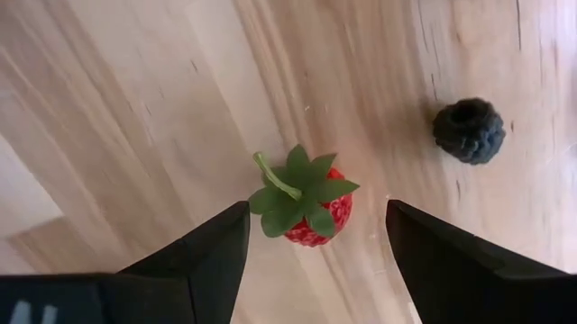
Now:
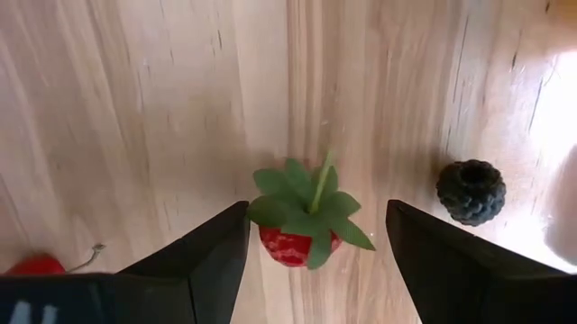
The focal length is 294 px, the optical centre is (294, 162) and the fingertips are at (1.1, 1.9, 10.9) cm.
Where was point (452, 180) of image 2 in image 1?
[445, 126]
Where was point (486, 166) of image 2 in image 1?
[474, 103]
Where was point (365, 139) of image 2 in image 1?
[350, 112]
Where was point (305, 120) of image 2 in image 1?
[289, 111]
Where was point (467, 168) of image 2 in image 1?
[457, 110]
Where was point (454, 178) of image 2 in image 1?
[446, 123]
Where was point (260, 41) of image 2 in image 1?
[227, 56]
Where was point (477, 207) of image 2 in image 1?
[474, 145]
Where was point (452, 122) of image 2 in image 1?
[432, 70]
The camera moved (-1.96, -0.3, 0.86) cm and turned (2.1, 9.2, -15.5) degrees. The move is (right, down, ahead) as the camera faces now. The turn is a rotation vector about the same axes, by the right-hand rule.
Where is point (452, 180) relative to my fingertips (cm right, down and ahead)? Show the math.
Same point in image 1: (445, 126)
Lens distortion: small
Without the rotation = (445, 126) rotated by (-2.1, -9.2, 15.5) degrees = (392, 172)
Shift in x = 392 - 452 = -60 px
Pixels from centre = 392 - 294 = 98 px
Depth = (focal length * move right - pixels from centre * move ahead) / shift = (294 * (-1.96) - 98 * 0.86) / (-60) = (-576.24 - 84.28) / (-60) = -660.52 / (-60) = 11.0 cm
Right of the camera = (x - centre x) * depth / focal length = (452 - 294) * 11.0 / 294 = 5.9 cm
Down from the camera = (y - centre y) * depth / focal length = (180 - 162) * 11.0 / 294 = 0.7 cm
From the fingertips = (right, down, depth) - fingertips = (5.9, 0.7, 11.0) - (1.1, 1.9, 10.9) = (4.8, -1.2, 0.1) cm
If I closed now, would that point be between the fingertips? maybe
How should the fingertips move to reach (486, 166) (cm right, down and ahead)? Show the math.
Same point in image 1: (474, 103)
Lens distortion: small
Without the rotation = (474, 103) rotated by (-2.1, -9.2, 15.5) degrees = (421, 158)
Shift in x = 421 - 486 = -65 px
Pixels from centre = 421 - 294 = 127 px
Depth = (focal length * move right - pixels from centre * move ahead) / shift = (294 * (-1.96) - 127 * 0.86) / (-65) = (-576.24 - 109.22) / (-65) = -685.46 / (-65) = 10.5 cm
Right of the camera = (x - centre x) * depth / focal length = (486 - 294) * 10.5 / 294 = 6.9 cm
Down from the camera = (y - centre y) * depth / focal length = (166 - 162) * 10.5 / 294 = 0.1 cm
From the fingertips = (right, down, depth) - fingertips = (6.9, 0.1, 10.5) - (1.1, 1.9, 10.9) = (5.8, -1.8, -0.4) cm
If I closed now, would that point be between the fingertips? no
